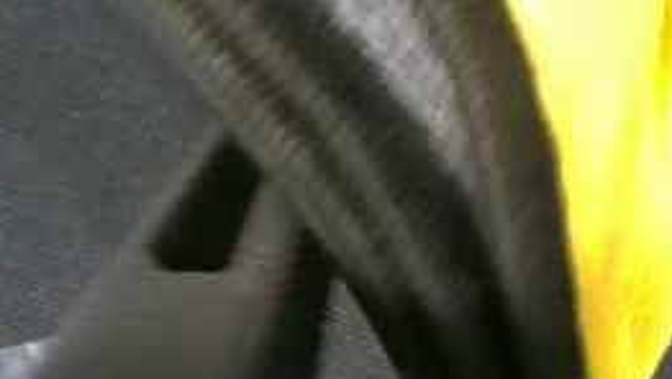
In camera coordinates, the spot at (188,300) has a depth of 8cm.
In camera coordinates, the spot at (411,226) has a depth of 8cm.
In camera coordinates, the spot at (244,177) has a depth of 10cm.
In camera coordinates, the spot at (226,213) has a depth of 10cm.
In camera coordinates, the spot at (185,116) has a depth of 18cm.
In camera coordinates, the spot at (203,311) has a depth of 8cm.
